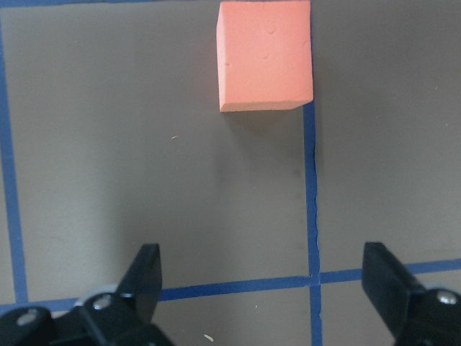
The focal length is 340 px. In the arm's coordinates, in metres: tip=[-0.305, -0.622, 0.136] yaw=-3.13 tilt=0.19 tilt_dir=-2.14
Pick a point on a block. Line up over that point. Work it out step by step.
Block: pixel (263, 36)
Spot straight below the gripper: (237, 210)
Offset right in the picture ≈ 0.012 m
Offset up in the picture ≈ 0.124 m
Picture right, in the arm's axes = (cos(yaw), sin(yaw)) = (cos(-3.13), sin(-3.13)) = (-1.000, -0.012)
Picture up, in the arm's axes = (-sin(yaw), cos(yaw)) = (0.012, -1.000)
Move = offset right · picture right + offset up · picture up = 0.012 · (-1.000, -0.012) + 0.124 · (0.012, -1.000) = (-0.011, -0.124) m
New position = tip + move = (-0.305, -0.622) + (-0.011, -0.124) = (-0.316, -0.746) m
Length of the move = √((-0.011)² + (-0.124)²) = 0.124 m
Lined up already (within 0.02 m)? 0.124 ≥ 0.02, so no
